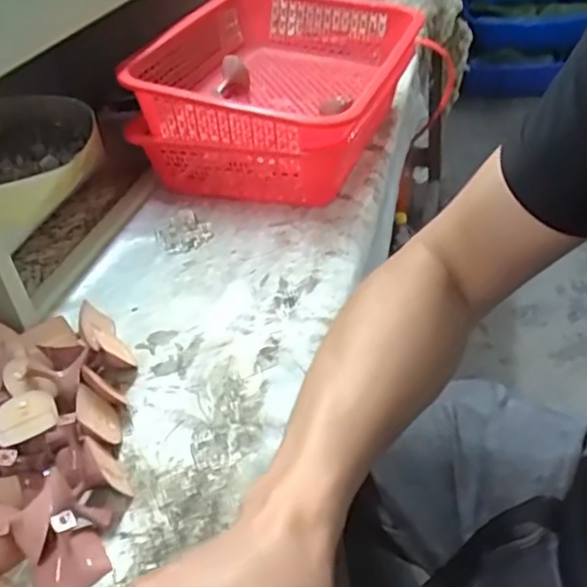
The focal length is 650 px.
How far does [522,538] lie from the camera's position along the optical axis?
0.481 m

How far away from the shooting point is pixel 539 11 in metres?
2.361

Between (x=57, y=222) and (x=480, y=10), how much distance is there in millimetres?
2141

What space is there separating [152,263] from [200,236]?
0.195ft

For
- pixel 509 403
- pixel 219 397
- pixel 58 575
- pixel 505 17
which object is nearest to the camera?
pixel 58 575

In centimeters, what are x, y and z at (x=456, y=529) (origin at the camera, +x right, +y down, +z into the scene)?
(14.2, 20.6, 56.6)

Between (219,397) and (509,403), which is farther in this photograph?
(509,403)

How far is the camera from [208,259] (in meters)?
0.676

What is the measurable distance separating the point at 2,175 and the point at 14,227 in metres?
0.109

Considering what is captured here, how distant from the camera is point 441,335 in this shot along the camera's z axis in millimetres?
400

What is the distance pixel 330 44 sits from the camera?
3.119ft

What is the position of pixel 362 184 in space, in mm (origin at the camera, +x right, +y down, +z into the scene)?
(83, -132, 786)

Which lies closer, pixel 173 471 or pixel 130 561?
pixel 130 561

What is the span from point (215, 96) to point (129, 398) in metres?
0.477

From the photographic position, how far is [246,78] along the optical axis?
87.7 cm

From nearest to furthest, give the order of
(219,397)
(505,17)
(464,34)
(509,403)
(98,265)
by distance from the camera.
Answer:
(219,397) → (509,403) → (98,265) → (464,34) → (505,17)

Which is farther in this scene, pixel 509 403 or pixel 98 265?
pixel 98 265

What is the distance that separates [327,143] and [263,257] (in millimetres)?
139

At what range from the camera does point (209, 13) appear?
891mm

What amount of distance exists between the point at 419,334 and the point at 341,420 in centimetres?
8.5

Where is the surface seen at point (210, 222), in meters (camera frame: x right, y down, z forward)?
(-0.093, -0.079, 0.720)

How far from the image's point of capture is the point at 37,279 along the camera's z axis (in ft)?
2.121

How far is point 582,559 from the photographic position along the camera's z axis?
0.409 m
